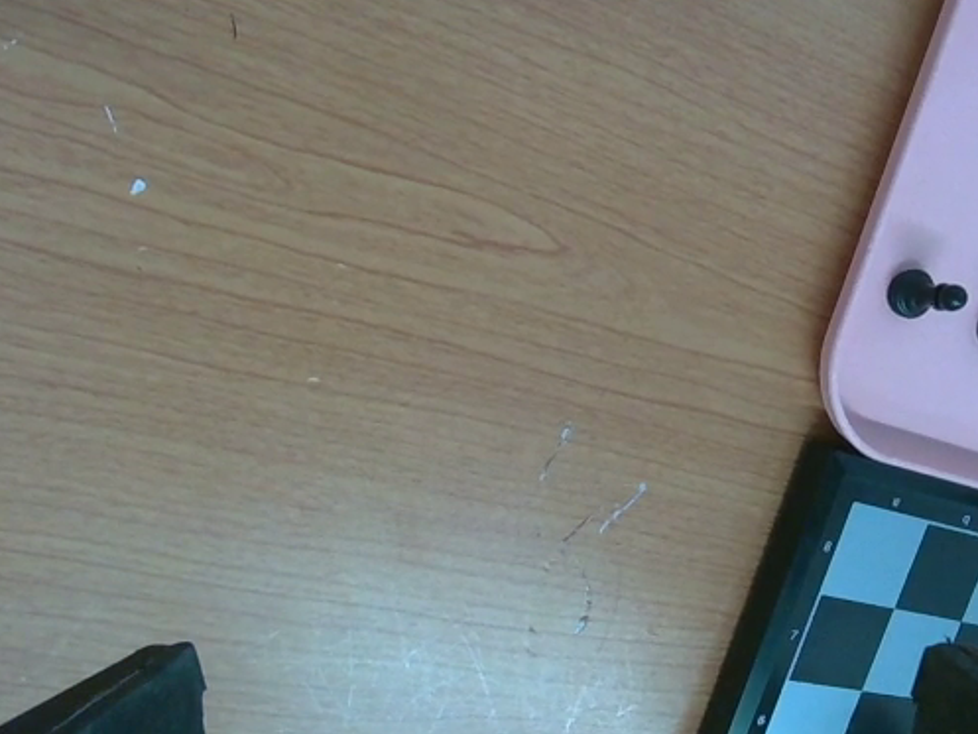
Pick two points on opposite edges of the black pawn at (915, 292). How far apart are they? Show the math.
Physical size ≈ 2.2 cm
Opposite edges: (887, 297), (959, 285)
Apparent size = √((959 - 887)² + (297 - 285)²) = 73 px
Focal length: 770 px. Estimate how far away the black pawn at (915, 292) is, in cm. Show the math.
Depth = focal length × physical size / apparent size = 770 × 2.2 / 73 = 23.2 cm
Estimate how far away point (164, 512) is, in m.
0.20
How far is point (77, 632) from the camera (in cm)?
20.4
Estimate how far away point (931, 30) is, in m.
0.23
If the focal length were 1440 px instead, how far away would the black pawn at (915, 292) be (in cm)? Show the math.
Depth = focal length × physical size / apparent size = 1440 × 2.2 / 73 = 43.4 cm
